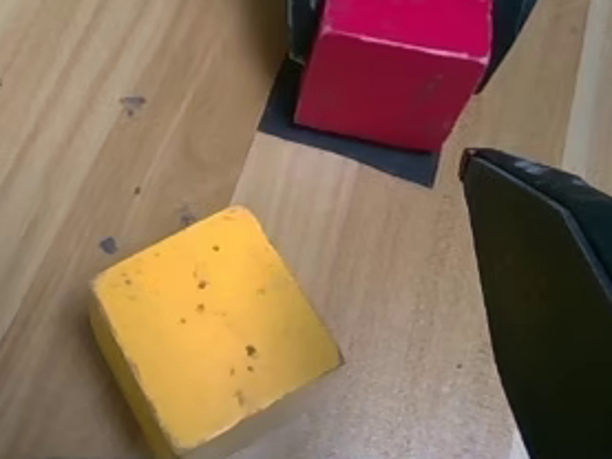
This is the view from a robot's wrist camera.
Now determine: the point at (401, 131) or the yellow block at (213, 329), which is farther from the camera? The point at (401, 131)
